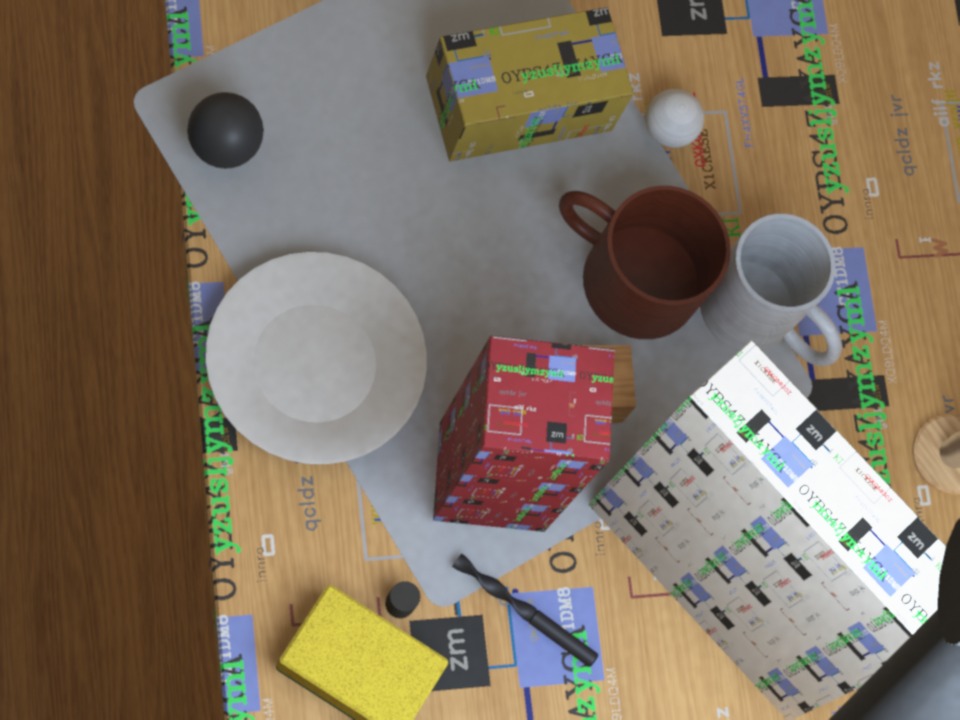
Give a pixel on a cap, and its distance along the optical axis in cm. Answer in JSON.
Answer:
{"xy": [402, 599], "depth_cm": 153.0}

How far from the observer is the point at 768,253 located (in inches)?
64.69

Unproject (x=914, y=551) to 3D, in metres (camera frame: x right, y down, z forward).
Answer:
(0.246, 0.109, 1.332)

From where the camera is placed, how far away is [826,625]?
1.410m

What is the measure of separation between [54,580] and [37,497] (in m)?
0.086

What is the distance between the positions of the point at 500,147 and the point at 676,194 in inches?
5.38

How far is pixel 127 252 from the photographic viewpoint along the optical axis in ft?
8.003

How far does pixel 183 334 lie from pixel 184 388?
0.058 m

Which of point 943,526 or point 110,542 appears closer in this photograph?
point 943,526

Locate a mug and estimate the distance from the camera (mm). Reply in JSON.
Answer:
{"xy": [781, 278], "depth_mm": 1663}

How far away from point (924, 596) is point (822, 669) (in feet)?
0.507

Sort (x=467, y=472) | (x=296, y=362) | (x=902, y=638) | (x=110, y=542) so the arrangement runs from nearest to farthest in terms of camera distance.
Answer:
(x=902, y=638) < (x=467, y=472) < (x=296, y=362) < (x=110, y=542)

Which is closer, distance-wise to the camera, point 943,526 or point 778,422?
point 778,422

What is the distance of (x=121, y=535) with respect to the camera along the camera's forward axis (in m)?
2.354

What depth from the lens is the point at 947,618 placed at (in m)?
1.010

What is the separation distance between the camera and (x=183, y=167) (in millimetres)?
1617

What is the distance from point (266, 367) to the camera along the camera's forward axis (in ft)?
5.192

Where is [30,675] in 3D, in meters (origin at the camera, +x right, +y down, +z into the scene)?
(-0.440, 0.309, 2.300)

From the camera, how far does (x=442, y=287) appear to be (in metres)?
1.624
